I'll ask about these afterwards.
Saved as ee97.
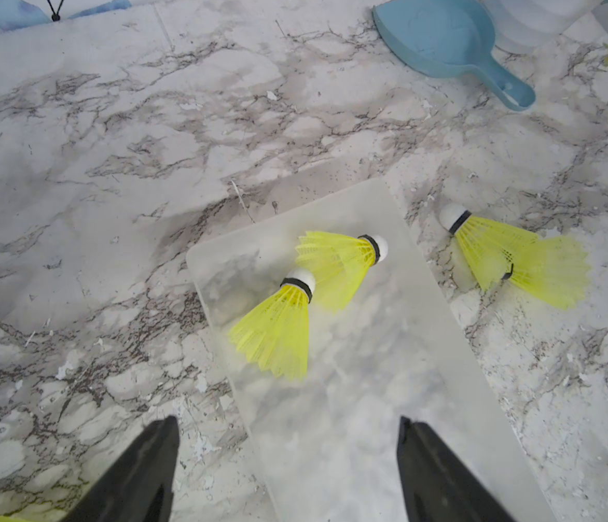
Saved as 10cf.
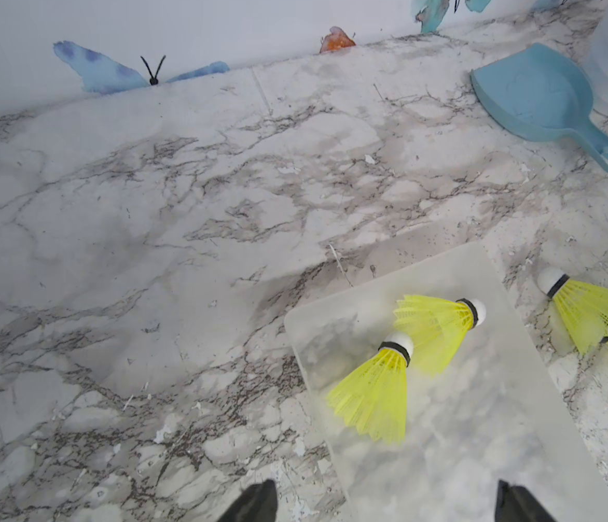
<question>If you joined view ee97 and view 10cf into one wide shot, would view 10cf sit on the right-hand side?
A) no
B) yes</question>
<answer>A</answer>
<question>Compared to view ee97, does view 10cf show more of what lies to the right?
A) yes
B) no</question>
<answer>B</answer>
